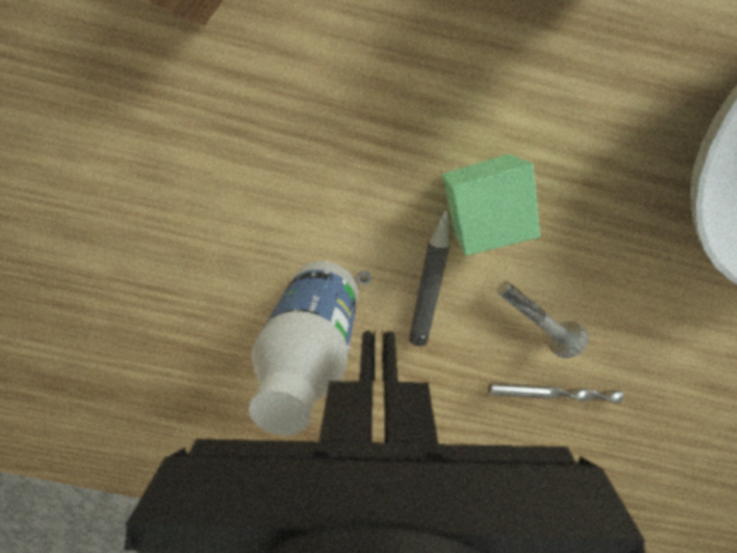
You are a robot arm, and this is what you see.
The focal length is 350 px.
quick check: the bottle at pixel x=303, y=346 or the bolt at pixel x=563, y=337 closer to cam? the bottle
Checking: how far is the bottle at pixel x=303, y=346 from the nut at pixel x=364, y=273? 94 mm
What is the distance between the camera and the surface at x=550, y=422? 322 mm
checking depth order, the block at pixel x=492, y=203 or the marker at pixel x=431, y=283 nearer the camera? the block
which is deeper the surface at x=352, y=367 or the surface at x=466, y=71 the surface at x=352, y=367
distance camera the nut at pixel x=364, y=273 261 mm
checking depth order, the surface at x=131, y=391 or the surface at x=633, y=17 nearer the camera? the surface at x=633, y=17
